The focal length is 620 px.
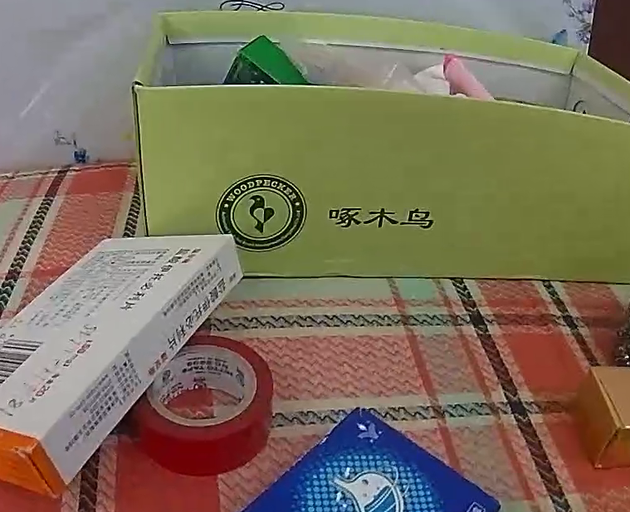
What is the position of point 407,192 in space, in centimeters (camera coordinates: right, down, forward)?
(3.8, -2.7, 25.4)

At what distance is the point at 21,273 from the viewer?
257 mm

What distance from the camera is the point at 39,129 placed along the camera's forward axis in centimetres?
36.4

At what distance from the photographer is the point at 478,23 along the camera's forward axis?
1.240 ft

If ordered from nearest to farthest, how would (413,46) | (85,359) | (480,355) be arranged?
(85,359)
(480,355)
(413,46)

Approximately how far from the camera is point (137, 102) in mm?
215

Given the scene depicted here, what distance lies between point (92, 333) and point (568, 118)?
8.00 inches

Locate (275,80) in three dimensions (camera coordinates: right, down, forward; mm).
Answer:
(-19, -92, 313)

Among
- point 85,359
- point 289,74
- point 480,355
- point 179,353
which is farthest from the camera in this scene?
point 289,74

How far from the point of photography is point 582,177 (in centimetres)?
25.9

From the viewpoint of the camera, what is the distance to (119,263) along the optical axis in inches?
8.80

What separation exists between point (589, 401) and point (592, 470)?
0.082 feet

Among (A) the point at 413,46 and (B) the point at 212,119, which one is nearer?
(B) the point at 212,119

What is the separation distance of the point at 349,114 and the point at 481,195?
0.07 metres

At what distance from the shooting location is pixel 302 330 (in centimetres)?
24.2

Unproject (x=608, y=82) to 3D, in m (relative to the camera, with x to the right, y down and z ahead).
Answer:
(0.187, -0.118, 0.354)

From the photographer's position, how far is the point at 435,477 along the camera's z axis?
0.17m

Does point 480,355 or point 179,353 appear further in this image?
point 480,355

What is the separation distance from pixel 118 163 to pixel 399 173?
0.20 meters

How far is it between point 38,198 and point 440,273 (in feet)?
0.71

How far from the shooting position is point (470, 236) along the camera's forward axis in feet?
0.89

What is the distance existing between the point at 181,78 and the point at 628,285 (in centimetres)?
28.0

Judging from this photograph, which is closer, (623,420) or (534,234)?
(623,420)
